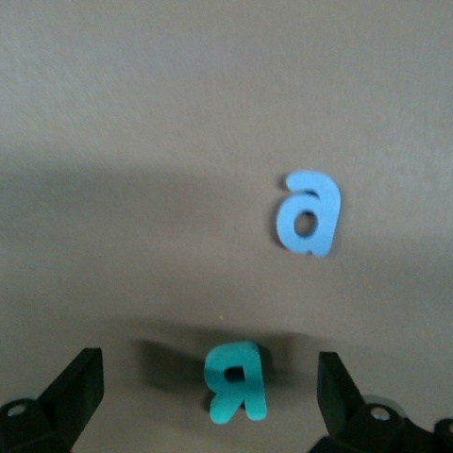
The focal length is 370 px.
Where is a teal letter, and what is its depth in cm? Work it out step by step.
Pixel: (234, 391)
Opposite edges: (229, 343), (238, 408)
Size in pixels = √((238 − 229)² + (408 − 343)²) = 66 px
Physical size ≈ 2.9 cm
Distance from the camera = focal length × physical size / size in pixels = 370 × 2.9 / 66 = 16.3 cm
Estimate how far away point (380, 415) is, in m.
0.102
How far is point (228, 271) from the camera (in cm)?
15.9
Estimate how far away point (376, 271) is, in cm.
15.7
